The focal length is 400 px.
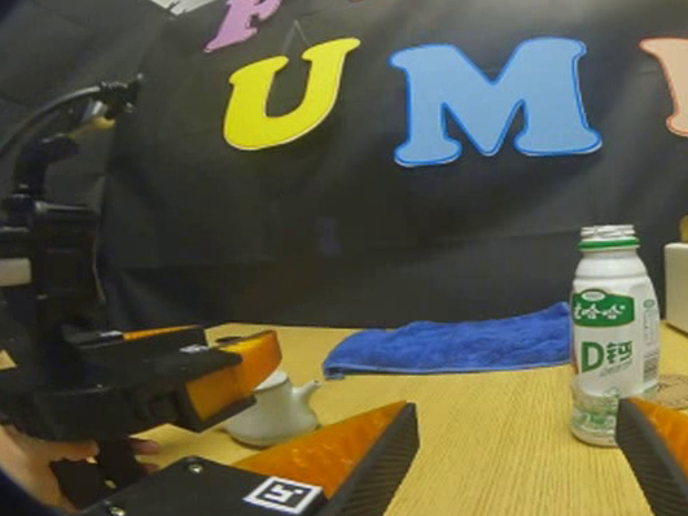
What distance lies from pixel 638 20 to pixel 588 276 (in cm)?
69.4

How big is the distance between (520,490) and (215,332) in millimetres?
768

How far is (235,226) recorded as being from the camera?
33.42 inches

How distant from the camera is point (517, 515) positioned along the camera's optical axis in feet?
0.527

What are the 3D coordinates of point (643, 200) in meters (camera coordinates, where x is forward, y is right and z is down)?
(0.488, 0.466, -0.117)

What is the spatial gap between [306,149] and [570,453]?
71.0 cm

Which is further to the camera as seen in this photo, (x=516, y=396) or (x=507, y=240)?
(x=507, y=240)

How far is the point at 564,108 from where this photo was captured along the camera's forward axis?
534mm

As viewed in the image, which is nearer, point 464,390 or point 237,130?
point 464,390

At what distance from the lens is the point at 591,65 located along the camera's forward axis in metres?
0.502

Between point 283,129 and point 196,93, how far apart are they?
1.085 feet

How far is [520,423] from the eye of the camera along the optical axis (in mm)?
276

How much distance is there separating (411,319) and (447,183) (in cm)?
27.5

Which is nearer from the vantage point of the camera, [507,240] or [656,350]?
[656,350]

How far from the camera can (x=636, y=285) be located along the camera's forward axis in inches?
7.40

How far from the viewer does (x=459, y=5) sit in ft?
1.963

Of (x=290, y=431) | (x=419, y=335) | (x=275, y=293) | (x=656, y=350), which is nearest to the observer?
(x=656, y=350)

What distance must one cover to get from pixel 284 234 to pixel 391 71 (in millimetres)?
407

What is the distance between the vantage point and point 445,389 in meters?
0.384

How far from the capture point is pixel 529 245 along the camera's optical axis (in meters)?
0.580

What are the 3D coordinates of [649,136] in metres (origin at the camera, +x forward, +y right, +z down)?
(0.471, 0.478, -0.247)

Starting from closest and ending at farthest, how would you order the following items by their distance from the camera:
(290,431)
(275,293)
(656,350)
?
(656,350), (290,431), (275,293)

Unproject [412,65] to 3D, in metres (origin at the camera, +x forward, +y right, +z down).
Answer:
(0.643, 0.092, -0.407)
